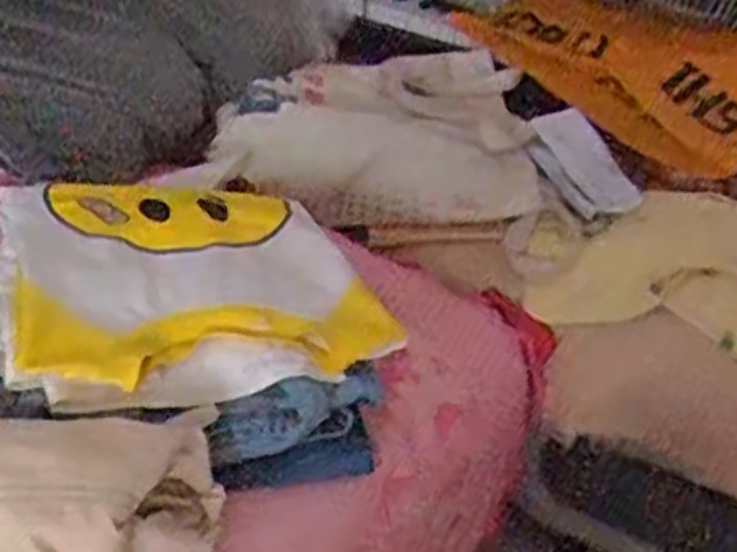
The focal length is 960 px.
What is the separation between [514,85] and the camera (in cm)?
109.9

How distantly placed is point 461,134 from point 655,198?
203 millimetres

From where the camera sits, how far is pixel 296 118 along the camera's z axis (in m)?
0.912

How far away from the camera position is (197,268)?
66.8cm

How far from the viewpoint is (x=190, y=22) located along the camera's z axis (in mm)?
981

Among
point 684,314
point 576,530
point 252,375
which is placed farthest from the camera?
point 576,530

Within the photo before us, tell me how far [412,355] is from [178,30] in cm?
45.6

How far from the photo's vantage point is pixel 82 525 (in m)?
0.487

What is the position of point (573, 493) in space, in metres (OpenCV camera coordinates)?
(0.199, 0.212, 0.934)

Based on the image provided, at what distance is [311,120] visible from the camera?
3.014 ft

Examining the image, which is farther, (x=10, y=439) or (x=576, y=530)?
(x=576, y=530)

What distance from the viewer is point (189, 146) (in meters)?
0.984

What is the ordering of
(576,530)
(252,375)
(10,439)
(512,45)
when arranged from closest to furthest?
(10,439)
(252,375)
(576,530)
(512,45)

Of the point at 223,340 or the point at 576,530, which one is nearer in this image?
the point at 223,340

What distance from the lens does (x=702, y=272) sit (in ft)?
2.930

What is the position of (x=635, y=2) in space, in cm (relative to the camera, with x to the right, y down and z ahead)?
(31.9, -32.8, 115.0)

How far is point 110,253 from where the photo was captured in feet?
2.176

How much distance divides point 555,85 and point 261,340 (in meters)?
0.599

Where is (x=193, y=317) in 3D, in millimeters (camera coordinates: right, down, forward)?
(-117, 28, 638)

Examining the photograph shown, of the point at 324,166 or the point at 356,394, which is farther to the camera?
the point at 324,166

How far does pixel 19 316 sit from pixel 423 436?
1.006ft

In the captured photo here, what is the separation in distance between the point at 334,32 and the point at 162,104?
0.280 m

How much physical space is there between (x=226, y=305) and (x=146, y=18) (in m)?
0.440
